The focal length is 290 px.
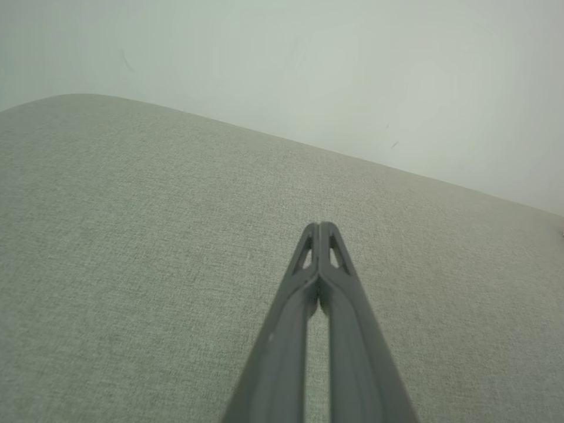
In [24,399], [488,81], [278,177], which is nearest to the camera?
[24,399]

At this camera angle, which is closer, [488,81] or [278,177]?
[278,177]

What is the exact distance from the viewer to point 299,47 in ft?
1.82

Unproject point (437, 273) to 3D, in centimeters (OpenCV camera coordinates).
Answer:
(15.3, 6.1, 26.1)

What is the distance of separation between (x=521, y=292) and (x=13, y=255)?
1.447 feet

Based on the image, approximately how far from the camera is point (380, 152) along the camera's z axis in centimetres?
64.4

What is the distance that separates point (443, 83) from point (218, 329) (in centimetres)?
62.6

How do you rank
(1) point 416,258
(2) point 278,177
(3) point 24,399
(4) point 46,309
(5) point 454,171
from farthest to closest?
(5) point 454,171 → (2) point 278,177 → (1) point 416,258 → (4) point 46,309 → (3) point 24,399

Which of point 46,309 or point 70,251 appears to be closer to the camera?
point 46,309

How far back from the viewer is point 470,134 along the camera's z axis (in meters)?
0.60

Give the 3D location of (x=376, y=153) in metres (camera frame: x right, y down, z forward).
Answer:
(0.221, -0.135, 0.646)

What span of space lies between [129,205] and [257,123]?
429 mm

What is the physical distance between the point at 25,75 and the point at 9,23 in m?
0.10

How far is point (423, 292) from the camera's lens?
0.24 metres

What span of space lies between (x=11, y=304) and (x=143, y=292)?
7.3cm

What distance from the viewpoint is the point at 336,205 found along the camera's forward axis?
0.32 m

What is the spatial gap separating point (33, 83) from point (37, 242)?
62.3 centimetres

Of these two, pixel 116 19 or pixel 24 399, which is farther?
pixel 116 19

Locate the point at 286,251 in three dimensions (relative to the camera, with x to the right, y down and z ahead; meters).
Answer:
(0.005, 0.035, 0.246)

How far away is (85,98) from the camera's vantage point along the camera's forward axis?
1.479 ft

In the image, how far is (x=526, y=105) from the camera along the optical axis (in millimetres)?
555

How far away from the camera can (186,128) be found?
1.367 ft

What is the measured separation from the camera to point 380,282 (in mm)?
239
